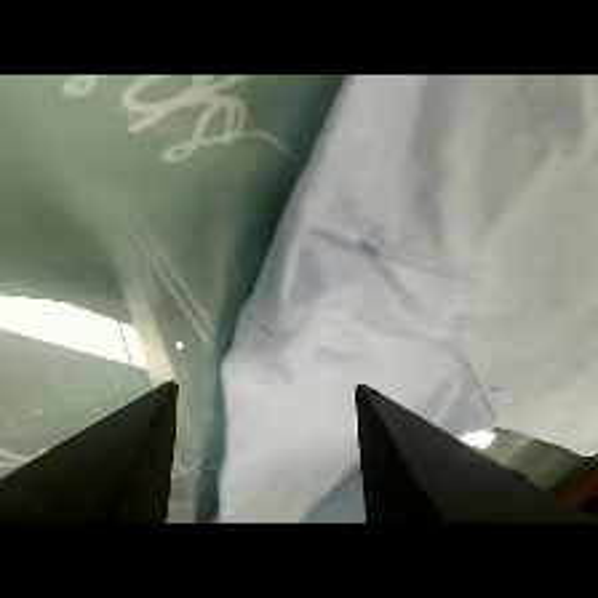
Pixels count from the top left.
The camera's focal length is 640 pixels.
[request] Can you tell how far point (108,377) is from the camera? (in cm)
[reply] Somewhere near 19 centimeters.
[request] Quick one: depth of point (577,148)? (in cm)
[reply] The camera is 25 centimeters from point (577,148).
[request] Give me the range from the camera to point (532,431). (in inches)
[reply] The camera is 20 inches from point (532,431).
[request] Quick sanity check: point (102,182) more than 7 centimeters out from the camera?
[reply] Yes.
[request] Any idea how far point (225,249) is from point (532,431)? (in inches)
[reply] I get 16 inches.
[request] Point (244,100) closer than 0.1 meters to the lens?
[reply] No.
